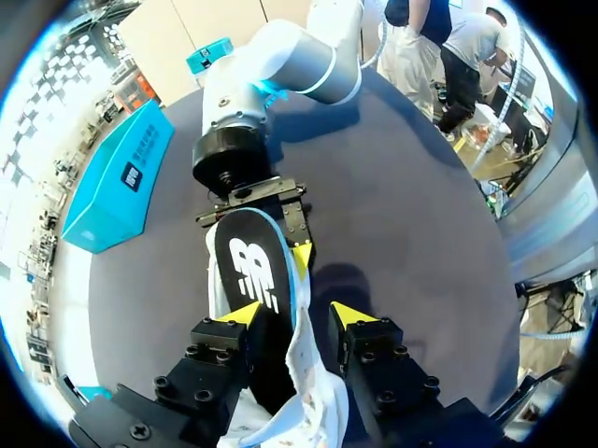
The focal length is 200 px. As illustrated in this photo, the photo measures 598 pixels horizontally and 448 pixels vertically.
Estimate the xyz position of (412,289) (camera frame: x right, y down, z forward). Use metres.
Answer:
(0.138, 0.074, 0.201)

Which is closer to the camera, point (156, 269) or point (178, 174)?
point (156, 269)

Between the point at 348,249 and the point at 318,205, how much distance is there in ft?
0.243

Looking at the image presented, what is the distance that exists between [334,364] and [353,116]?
0.414 metres

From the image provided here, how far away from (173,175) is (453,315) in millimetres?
567

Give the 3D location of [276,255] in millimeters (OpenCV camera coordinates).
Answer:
(-13, 16, 116)

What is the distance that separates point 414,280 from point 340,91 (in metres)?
0.282

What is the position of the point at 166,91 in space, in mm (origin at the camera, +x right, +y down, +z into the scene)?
(-1615, -1694, 1584)

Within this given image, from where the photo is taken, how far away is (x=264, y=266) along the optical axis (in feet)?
0.391

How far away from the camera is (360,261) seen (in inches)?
9.03

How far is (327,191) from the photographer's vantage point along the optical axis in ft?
0.910

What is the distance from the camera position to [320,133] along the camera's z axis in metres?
0.329

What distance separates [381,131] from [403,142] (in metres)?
0.046

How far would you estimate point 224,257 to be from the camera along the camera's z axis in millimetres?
139

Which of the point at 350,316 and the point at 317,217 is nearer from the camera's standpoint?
the point at 350,316

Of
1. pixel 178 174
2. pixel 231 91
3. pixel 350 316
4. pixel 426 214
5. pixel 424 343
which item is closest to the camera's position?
pixel 350 316

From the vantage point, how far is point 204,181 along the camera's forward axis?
0.174m

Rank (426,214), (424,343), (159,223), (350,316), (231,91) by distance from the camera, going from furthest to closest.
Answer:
(159,223) > (426,214) > (231,91) > (424,343) > (350,316)

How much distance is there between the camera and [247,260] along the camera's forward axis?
128mm

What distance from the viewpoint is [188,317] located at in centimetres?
23.8

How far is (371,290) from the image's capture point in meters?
0.212

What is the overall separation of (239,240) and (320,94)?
9.74 inches

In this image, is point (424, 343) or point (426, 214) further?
point (426, 214)
